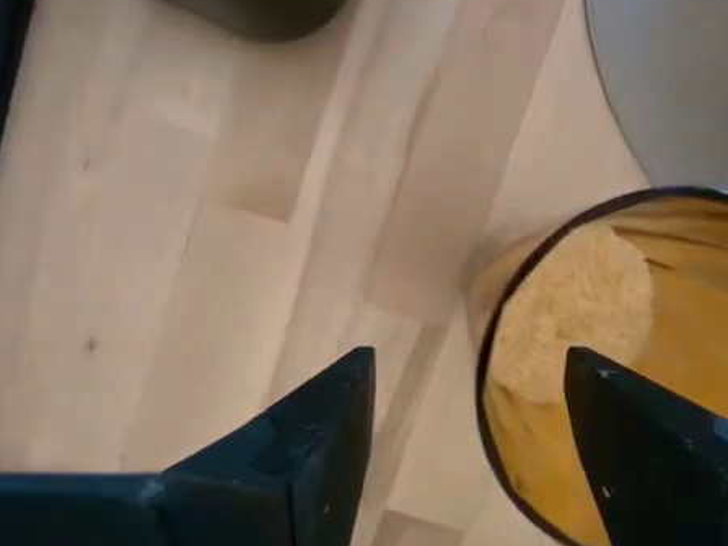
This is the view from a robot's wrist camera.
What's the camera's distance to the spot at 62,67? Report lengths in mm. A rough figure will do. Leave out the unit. 283
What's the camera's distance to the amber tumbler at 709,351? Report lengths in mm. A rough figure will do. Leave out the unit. 269
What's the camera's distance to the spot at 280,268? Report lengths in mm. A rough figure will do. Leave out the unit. 288
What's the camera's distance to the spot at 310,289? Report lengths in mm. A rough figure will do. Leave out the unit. 288
